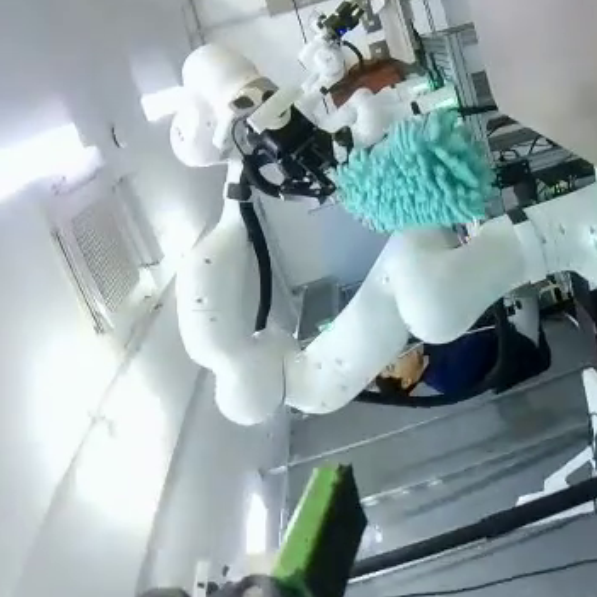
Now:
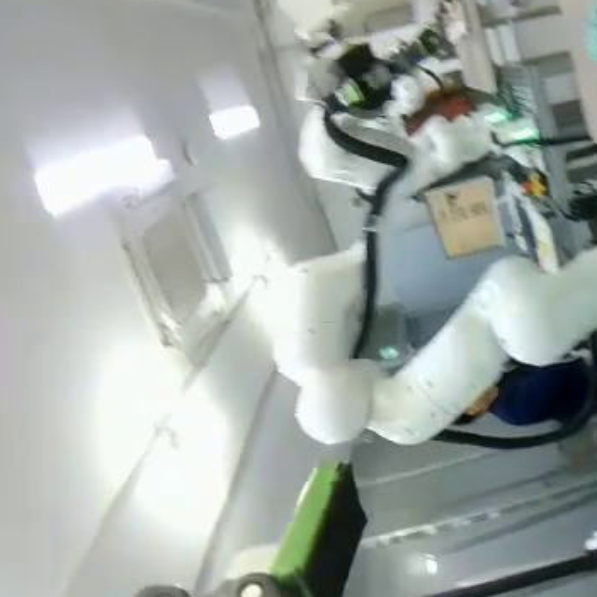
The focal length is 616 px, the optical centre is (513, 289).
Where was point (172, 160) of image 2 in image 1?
[100, 146]
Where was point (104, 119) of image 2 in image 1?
[31, 108]
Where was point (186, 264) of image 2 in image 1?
[116, 249]
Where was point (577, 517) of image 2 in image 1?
[518, 485]
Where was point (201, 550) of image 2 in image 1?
[145, 536]
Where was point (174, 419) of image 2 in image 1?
[109, 407]
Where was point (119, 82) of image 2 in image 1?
[46, 69]
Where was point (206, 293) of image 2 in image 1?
[138, 277]
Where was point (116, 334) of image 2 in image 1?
[50, 324]
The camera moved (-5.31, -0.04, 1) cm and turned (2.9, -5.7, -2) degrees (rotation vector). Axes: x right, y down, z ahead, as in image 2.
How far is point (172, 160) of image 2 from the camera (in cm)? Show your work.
In image 1: (100, 146)
Lens distortion: too large to triangulate
Estimated depth ≈ 311.8 cm
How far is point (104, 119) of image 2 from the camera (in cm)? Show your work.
In image 1: (31, 108)
Lens distortion: too large to triangulate
Estimated depth ≈ 248.3 cm
